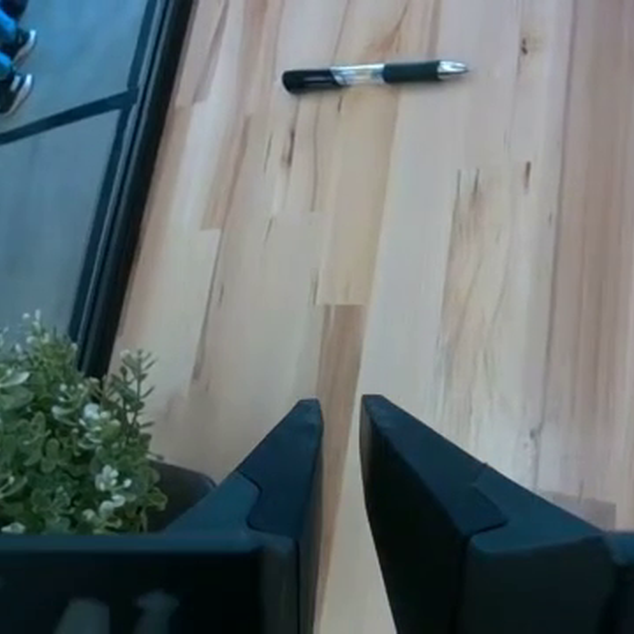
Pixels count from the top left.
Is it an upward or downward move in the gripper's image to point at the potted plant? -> Down.
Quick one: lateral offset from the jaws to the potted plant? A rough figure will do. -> Left by 12 centimetres.
